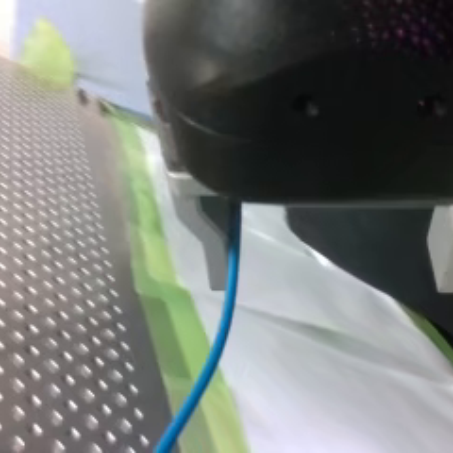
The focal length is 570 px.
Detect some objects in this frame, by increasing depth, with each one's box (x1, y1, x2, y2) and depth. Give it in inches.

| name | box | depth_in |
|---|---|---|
| green tape | [113, 117, 249, 453] | 17.1 |
| green tape | [21, 19, 76, 89] | 32.3 |

